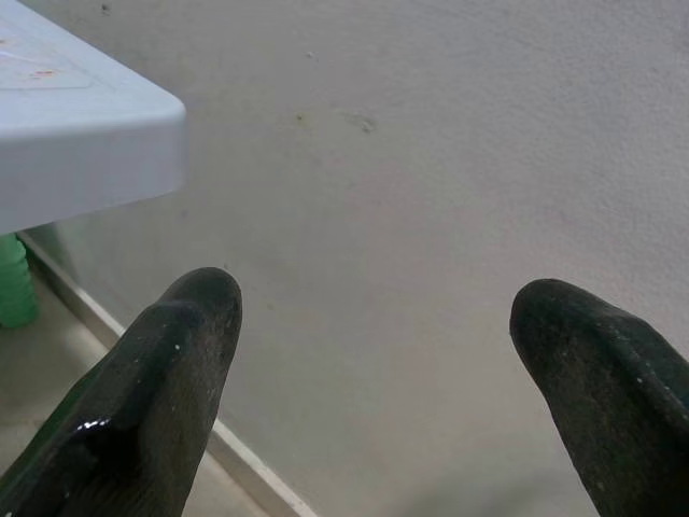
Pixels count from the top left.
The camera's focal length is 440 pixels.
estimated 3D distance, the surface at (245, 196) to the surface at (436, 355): 28.3 cm
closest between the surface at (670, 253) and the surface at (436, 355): the surface at (670, 253)
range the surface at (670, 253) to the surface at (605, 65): 13.3 cm
